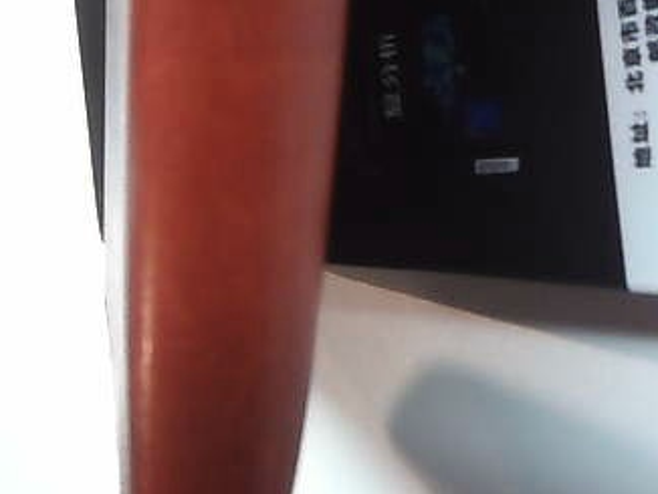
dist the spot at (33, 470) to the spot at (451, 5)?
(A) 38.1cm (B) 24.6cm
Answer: A
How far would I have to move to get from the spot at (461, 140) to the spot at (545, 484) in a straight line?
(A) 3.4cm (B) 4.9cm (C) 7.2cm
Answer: C
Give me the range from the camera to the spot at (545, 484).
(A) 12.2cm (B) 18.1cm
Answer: B
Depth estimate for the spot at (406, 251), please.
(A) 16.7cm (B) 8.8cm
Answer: A
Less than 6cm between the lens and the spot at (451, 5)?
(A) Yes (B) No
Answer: B
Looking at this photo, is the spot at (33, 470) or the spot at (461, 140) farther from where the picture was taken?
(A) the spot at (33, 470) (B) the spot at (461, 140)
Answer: A
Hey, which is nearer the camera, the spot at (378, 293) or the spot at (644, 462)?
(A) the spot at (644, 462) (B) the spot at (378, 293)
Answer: A
